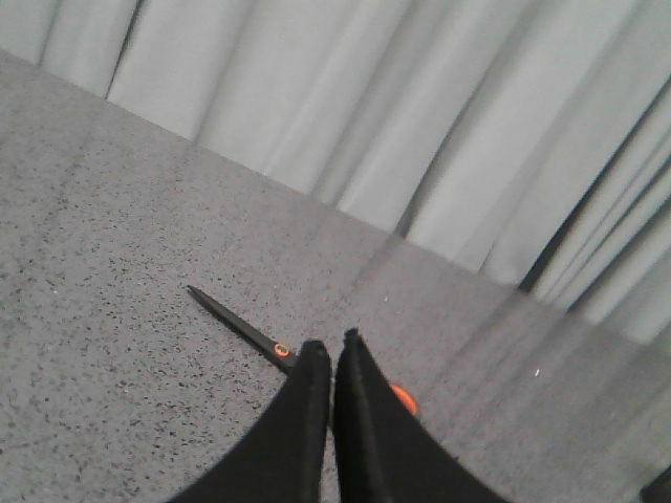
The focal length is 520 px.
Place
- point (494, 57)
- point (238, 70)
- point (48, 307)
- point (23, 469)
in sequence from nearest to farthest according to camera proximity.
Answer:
point (23, 469), point (48, 307), point (238, 70), point (494, 57)

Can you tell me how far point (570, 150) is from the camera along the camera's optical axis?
0.729 meters

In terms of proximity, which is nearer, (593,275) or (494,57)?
(494,57)

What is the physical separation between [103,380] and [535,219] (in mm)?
662

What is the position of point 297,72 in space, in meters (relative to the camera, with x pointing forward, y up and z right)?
(0.593, 0.181, -0.045)

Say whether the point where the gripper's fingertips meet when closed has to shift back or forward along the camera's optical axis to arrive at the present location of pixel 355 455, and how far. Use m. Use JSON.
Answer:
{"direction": "back", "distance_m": 0.038}

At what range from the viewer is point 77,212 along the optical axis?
1.261ft

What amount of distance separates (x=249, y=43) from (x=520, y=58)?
328 mm

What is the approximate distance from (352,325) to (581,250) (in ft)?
1.626

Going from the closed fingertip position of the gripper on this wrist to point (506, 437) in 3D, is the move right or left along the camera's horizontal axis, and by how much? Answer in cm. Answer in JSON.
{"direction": "right", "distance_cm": 14.0}

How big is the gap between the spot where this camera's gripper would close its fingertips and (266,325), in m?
0.278

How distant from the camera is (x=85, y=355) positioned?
278 mm

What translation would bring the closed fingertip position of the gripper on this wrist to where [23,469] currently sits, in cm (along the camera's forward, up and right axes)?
(9.7, -6.5, -12.7)

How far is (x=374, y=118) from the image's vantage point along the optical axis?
642 millimetres

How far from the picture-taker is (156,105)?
22.89 inches

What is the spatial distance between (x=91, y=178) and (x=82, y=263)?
0.122 metres

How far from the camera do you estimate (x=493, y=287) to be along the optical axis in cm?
74.2

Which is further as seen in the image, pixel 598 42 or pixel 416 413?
pixel 598 42

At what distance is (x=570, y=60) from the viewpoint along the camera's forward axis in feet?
2.040

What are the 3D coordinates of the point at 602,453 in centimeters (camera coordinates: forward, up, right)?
(48.9, -20.8, 24.9)

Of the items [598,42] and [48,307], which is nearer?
[48,307]

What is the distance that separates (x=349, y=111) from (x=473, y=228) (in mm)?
244

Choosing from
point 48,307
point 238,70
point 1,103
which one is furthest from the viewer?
point 238,70

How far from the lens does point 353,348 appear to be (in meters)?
0.107

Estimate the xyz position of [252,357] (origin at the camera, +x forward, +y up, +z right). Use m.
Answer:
(0.347, -0.085, -0.056)

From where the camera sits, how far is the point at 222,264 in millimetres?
426

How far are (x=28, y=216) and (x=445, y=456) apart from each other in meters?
0.359
